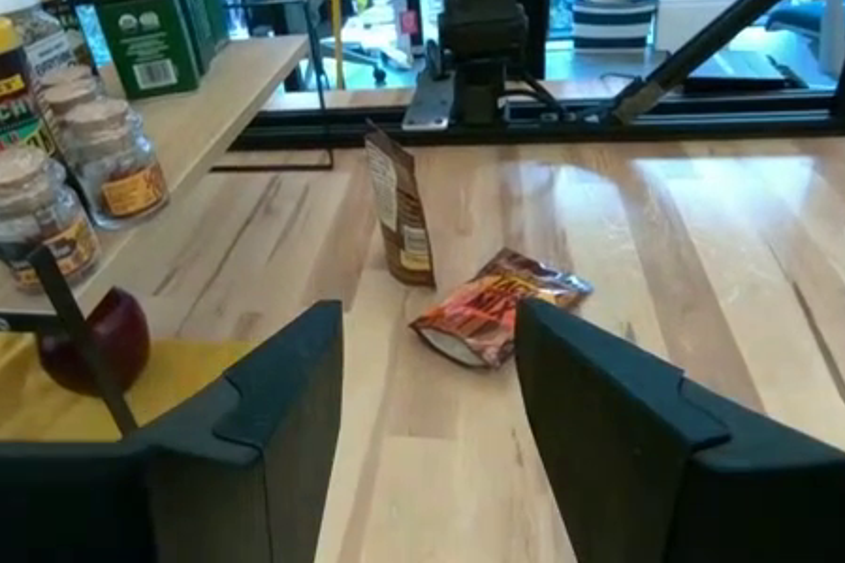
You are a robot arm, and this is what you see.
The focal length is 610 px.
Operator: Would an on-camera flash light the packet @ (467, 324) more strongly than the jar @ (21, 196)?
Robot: no
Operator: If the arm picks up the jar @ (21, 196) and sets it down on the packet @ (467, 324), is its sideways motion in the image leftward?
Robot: no
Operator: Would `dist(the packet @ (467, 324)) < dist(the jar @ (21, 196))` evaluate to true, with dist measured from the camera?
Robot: no
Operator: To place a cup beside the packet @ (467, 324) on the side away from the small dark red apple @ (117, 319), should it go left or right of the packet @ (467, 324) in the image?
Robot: right
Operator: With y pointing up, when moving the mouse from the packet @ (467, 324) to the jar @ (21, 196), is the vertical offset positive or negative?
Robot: positive
